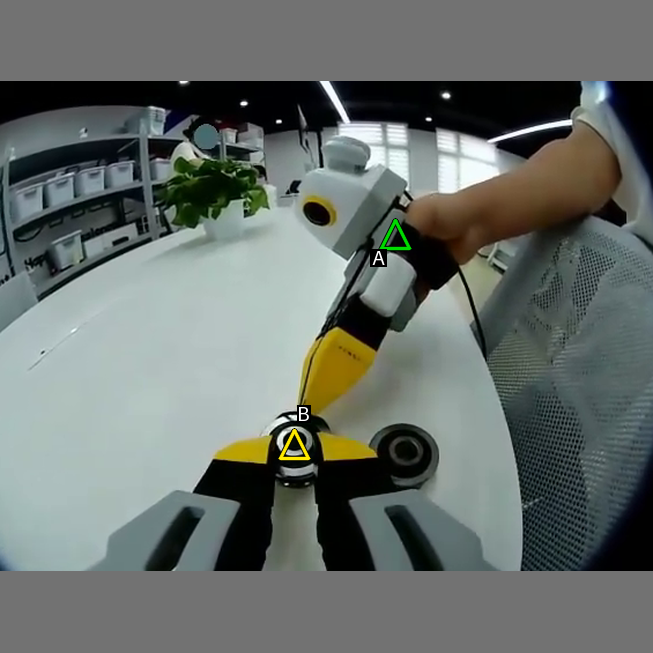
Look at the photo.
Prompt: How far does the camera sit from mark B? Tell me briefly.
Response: Somewhere near 125 mm.

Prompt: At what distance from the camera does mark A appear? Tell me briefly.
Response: 134 mm.

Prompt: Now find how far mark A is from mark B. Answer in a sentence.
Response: That's roughly 134 mm.

